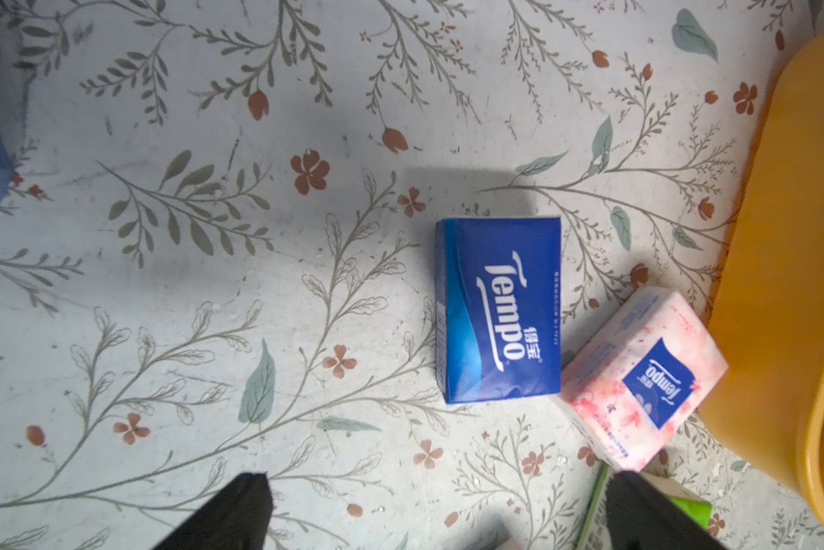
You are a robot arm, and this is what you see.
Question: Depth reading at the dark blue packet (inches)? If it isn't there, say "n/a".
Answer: 5.9

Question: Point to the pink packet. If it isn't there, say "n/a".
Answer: (642, 372)

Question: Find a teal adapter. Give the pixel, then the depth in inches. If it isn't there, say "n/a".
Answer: n/a

